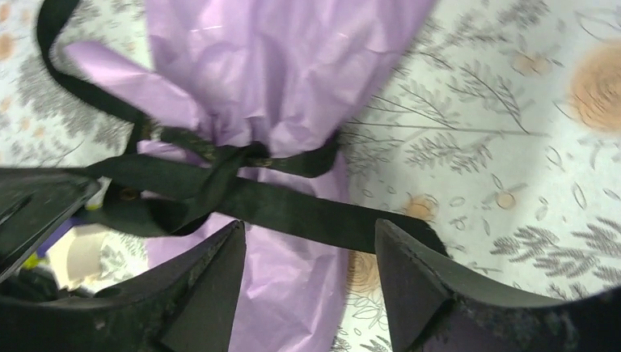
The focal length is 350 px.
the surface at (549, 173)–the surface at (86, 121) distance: 39.1 centimetres.
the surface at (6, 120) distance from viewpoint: 40.6 centimetres.
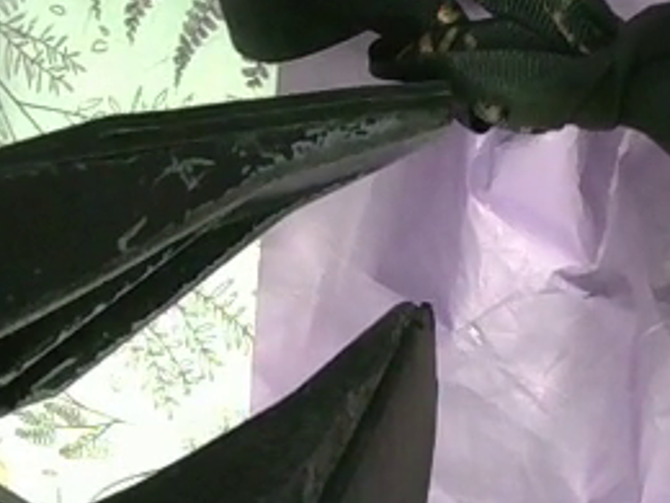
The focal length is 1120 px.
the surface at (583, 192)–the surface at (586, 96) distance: 4.7 centimetres.
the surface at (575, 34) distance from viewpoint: 16.2 centimetres.
